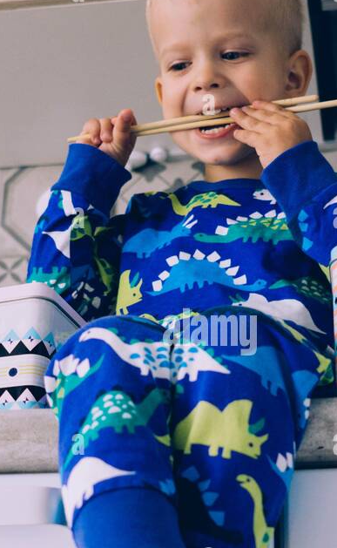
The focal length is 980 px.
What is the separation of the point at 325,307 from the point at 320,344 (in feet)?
0.24

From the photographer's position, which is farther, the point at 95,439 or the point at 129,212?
the point at 129,212

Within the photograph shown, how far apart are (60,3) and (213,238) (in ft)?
1.29

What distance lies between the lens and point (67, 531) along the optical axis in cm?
73

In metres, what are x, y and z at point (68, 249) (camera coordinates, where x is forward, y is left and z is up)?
(1.15, 0.12, 0.03)

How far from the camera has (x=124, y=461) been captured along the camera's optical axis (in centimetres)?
66

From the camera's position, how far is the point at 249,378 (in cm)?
73

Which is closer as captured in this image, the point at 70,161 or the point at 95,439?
the point at 95,439

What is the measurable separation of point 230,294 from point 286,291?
0.19 feet

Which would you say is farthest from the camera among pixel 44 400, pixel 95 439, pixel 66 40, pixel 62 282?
pixel 66 40

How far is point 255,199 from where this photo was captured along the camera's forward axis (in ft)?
3.83

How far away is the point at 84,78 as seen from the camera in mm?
1429

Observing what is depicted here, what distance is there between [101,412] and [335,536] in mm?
200

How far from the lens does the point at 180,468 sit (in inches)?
27.4

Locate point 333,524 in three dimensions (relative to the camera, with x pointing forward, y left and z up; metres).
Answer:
(0.72, -0.12, -0.19)

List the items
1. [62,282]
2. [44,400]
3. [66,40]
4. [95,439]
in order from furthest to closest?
[66,40] > [62,282] > [44,400] > [95,439]

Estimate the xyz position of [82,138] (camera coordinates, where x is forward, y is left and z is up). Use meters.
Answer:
(1.24, 0.11, 0.17)

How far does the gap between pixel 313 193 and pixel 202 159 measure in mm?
209

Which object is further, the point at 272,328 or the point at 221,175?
the point at 221,175

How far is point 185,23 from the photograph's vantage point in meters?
1.20

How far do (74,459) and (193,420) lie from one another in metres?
0.09

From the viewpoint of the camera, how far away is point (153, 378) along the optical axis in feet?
2.40

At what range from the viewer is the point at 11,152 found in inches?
64.1
